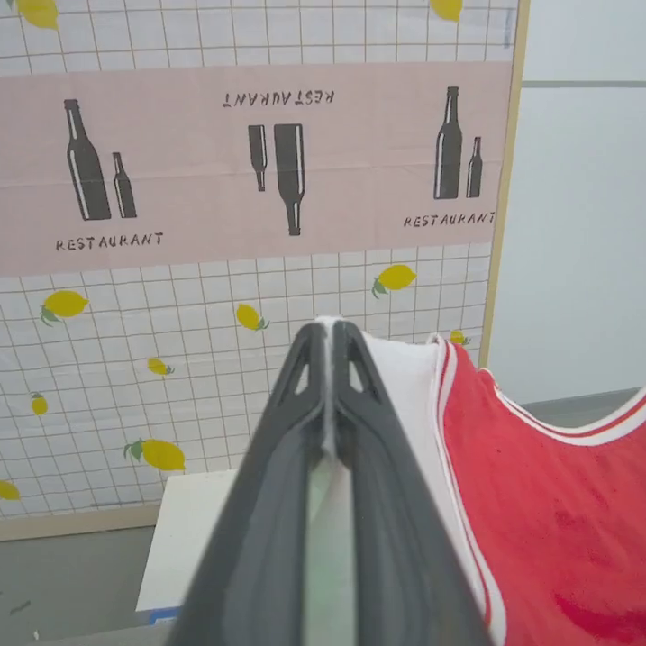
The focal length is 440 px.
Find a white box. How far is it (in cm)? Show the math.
Position in the image: (188, 530)
Edge pixels: (146, 614), (204, 473)
Size in pixels = √((204 - 146)² + (614 - 473)²) = 152 px
Real size ≈ 28.1 cm
Depth = focal length × real size / size in pixels = 440 × 28.1 / 152 = 81.3 cm
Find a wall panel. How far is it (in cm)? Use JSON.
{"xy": [98, 177], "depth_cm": 68.4}
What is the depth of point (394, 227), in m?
0.784
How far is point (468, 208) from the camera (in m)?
0.788
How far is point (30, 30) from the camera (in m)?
0.595
